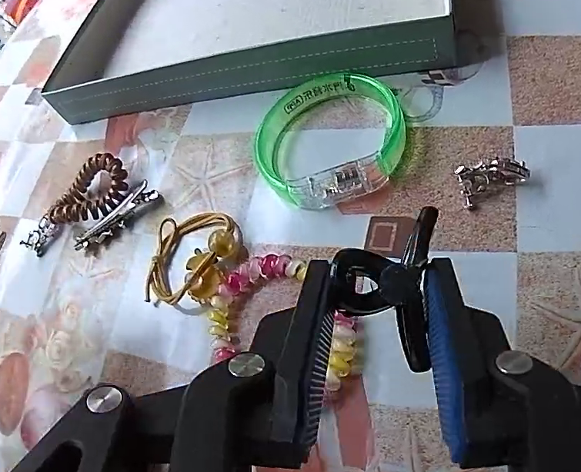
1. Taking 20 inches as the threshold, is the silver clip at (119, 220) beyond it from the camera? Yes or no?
No
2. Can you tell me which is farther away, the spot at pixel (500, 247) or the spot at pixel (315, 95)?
spot at pixel (315, 95)
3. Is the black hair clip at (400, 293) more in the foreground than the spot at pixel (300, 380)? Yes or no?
No
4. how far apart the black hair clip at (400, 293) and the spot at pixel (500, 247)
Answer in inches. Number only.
3
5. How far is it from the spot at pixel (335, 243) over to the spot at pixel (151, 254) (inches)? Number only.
4
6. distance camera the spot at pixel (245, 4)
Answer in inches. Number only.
13
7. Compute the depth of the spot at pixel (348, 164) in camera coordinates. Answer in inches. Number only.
8
